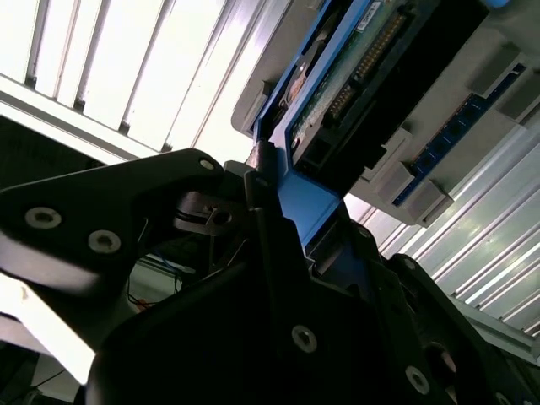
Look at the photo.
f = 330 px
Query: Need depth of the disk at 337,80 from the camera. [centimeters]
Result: 12.0
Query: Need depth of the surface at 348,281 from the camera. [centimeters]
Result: 10.2
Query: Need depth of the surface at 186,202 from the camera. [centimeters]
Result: 10.3
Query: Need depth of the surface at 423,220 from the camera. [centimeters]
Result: 30.2
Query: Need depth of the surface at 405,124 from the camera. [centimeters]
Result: 27.4
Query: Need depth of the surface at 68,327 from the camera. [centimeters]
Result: 6.2
